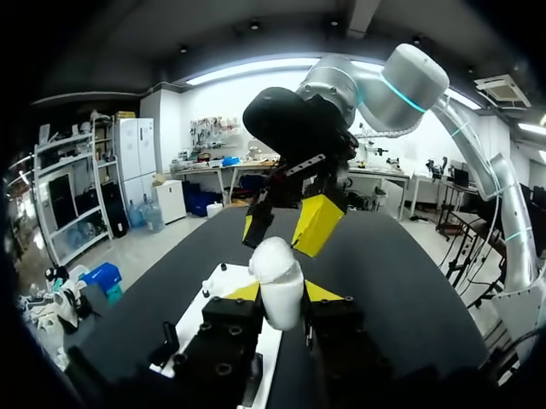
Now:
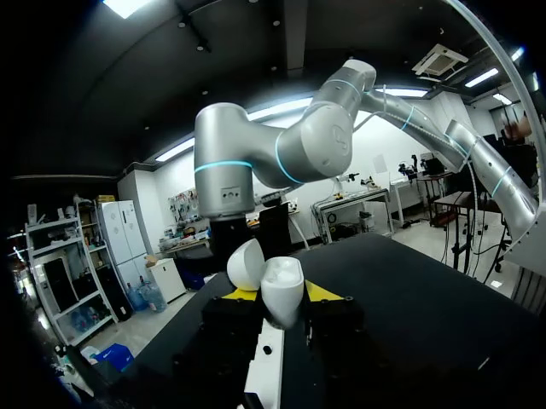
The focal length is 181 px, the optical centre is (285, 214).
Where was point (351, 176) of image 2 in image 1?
[380, 151]
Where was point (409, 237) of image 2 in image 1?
[414, 231]
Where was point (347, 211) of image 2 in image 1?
[364, 182]
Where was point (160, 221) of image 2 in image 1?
[177, 141]
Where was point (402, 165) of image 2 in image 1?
[431, 161]
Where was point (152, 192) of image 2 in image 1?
[175, 112]
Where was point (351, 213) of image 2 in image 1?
[368, 185]
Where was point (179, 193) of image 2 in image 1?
[203, 118]
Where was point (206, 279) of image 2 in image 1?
[208, 208]
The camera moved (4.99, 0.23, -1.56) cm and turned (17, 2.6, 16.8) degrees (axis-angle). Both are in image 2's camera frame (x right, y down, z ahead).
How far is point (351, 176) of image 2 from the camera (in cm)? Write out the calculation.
Match in image 1: (380, 151)
Lens distortion: too large to triangulate
Depth ~ 245.5 cm
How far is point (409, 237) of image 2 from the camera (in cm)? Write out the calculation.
Match in image 1: (414, 231)
Lens distortion: too large to triangulate
Depth ~ 204.5 cm
